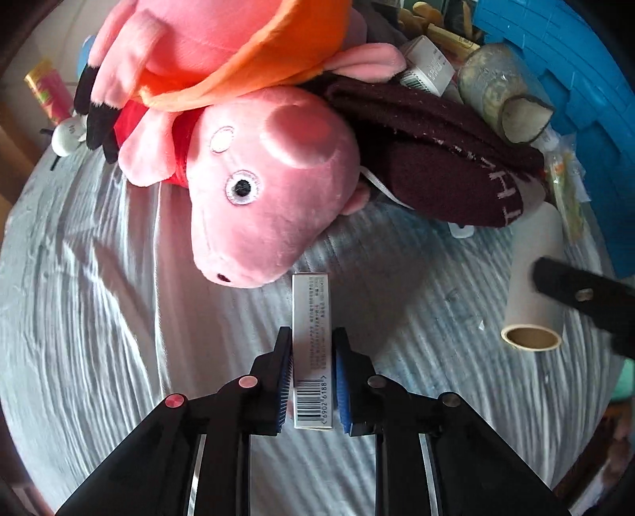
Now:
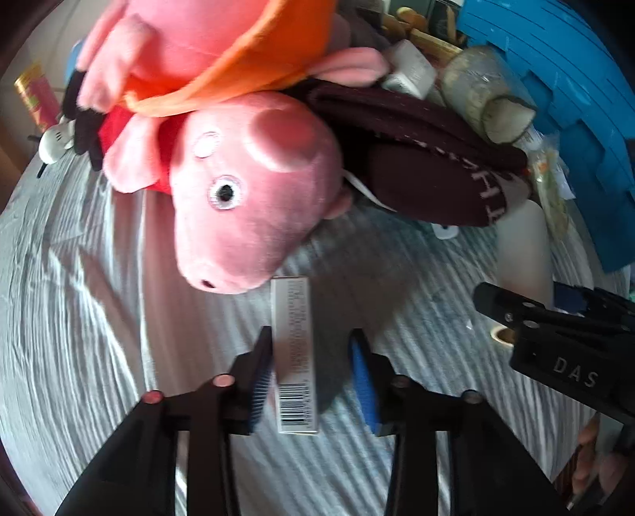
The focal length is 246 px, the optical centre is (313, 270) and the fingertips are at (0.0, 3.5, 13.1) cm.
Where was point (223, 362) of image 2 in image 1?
[237, 356]
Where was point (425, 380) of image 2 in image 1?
[435, 380]
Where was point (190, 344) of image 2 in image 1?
[204, 337]
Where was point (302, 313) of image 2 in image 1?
[321, 310]
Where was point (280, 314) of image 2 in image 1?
[299, 310]
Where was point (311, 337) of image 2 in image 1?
[329, 334]
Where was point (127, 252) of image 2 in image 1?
[142, 245]
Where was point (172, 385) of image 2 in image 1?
[184, 377]
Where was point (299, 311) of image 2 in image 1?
[319, 308]
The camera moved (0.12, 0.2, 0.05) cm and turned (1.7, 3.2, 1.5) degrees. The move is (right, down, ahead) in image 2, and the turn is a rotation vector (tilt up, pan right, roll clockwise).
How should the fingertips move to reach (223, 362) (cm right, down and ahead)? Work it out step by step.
In image 1: (237, 356)
Lens distortion: too large to triangulate
Estimated depth ≈ 13.0 cm
Right of the camera ≈ -5.3 cm
Down from the camera ≈ 5.4 cm
Offset = (right, down, depth) - fingertips = (-5.3, 5.4, 13.0) - (0.0, 3.5, 13.1) = (-5.3, 1.9, -0.1) cm
Is that point where the fingertips would close? no
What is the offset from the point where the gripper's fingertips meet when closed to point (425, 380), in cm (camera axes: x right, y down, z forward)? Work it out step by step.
In image 1: (435, 380)
Lens distortion: too large to triangulate
Estimated depth ≈ 13.1 cm
Right of the camera ≈ 7.0 cm
Down from the camera ≈ 6.9 cm
Offset = (right, down, depth) - fingertips = (7.0, 6.9, 13.1) - (0.0, 3.5, 13.1) = (7.0, 3.4, 0.0) cm
Is that point where the fingertips would close? no
